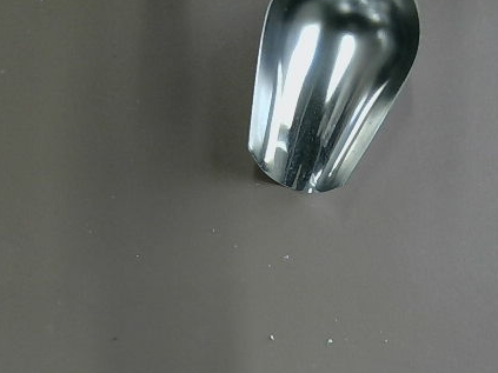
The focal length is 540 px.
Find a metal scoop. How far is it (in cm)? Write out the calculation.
Pixel: (339, 45)
Edges: (258, 58), (402, 84)
Span in the image = √((402 - 258)² + (84 - 58)²) = 146 px
Real span ≈ 9.1 cm
Distance = focal length × real span / span in the image = 540 × 9.1 / 146 = 33.7 cm
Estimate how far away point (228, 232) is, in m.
0.370
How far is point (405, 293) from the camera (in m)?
0.370
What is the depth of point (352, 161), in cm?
35.0
